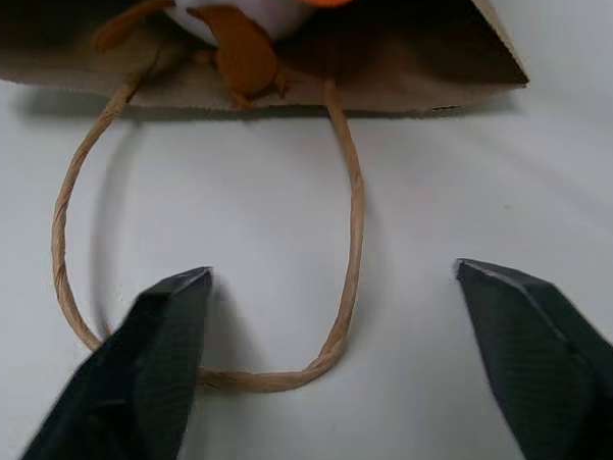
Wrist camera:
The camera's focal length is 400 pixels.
- point (266, 260) range from camera: 109 mm
- point (569, 351) z distance from camera: 63 mm
- camera proximity point (482, 297) vs point (193, 8): point (482, 297)
- point (507, 270)/point (272, 6) closer to camera: point (507, 270)
- distance from camera to point (249, 325): 100 mm
